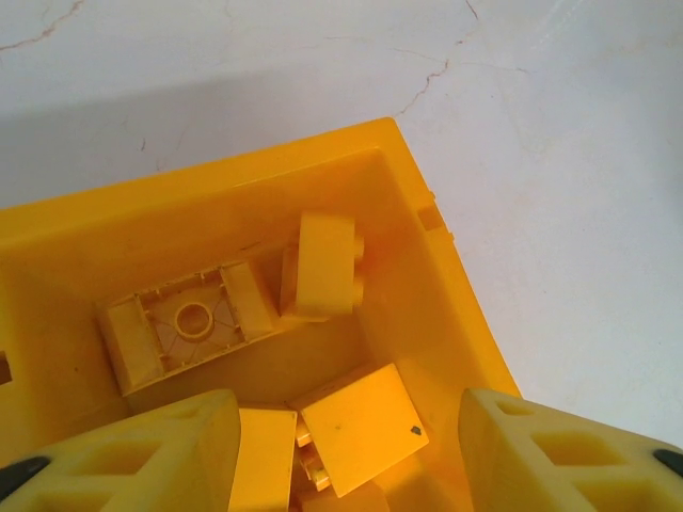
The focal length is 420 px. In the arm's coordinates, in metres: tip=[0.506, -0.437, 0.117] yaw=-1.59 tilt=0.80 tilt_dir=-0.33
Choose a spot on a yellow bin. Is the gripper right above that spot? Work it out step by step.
Yellow bin: at (64, 245)
Going straight down, the gripper lands at: (302, 403)
Gap right in the picture ~ -0.067 m
Gap up in the picture ~ 0.039 m
Picture right, in the arm's axes = (cos(yaw), sin(yaw)) = (cos(-1.59), sin(-1.59)) = (-0.019, -1.000)
Picture up, in the arm's axes = (-sin(yaw), cos(yaw)) = (1.000, -0.019)
Move = gap right * picture right + gap up * picture up = -0.067 * (-0.019, -1.000) + 0.039 * (1.000, -0.019) = (0.040, 0.066) m
New position = tip + move = (0.506, -0.437) + (0.040, 0.066) = (0.546, -0.371) m
Distance to move = sqrt(0.040**2 + 0.066**2) = 0.077 m
Lined up (within 0.02 m)? 0.077 >= 0.02, so no
